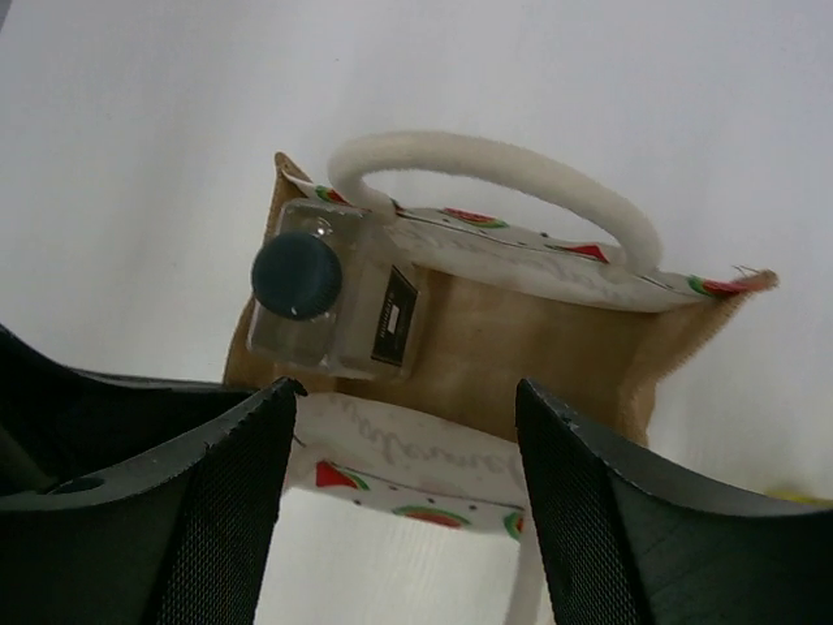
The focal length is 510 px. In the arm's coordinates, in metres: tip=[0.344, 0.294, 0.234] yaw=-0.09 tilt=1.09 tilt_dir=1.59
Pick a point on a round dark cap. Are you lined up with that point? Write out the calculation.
Round dark cap: pixel (296, 270)
Spot straight below the gripper: (466, 408)
Error right in the picture: about -0.050 m
Error up in the picture: about 0.048 m
Picture right, in the arm's axes = (cos(yaw), sin(yaw)) = (cos(-0.09), sin(-0.09)) = (0.996, -0.090)
Picture up, in the arm's axes = (-sin(yaw), cos(yaw)) = (0.090, 0.996)
Move = error right * picture right + error up * picture up = -0.050 * (0.996, -0.090) + 0.048 * (0.090, 0.996) = (-0.045, 0.052) m
Target = tip + move = (0.344, 0.294) + (-0.045, 0.052) = (0.299, 0.346) m
Length of the move = sqrt((-0.045)^2 + 0.052^2) = 0.069 m
Lined up (within 0.02 m)? 0.069 >= 0.02, so no
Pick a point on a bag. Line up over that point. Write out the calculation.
Bag: pixel (582, 318)
Spot straight below the gripper: (466, 408)
Error right in the picture: about 0.079 m
Error up in the picture: about 0.059 m
Picture right, in the arm's axes = (cos(yaw), sin(yaw)) = (cos(-0.09), sin(-0.09)) = (0.996, -0.090)
Picture up, in the arm's axes = (-sin(yaw), cos(yaw)) = (0.090, 0.996)
Move = error right * picture right + error up * picture up = 0.079 * (0.996, -0.090) + 0.059 * (0.090, 0.996) = (0.084, 0.052) m
Target = tip + move = (0.344, 0.294) + (0.084, 0.052) = (0.428, 0.346) m
Length of the move = sqrt(0.084^2 + 0.052^2) = 0.099 m
Lined up before moving (within 0.02 m)? 0.099 >= 0.02, so no
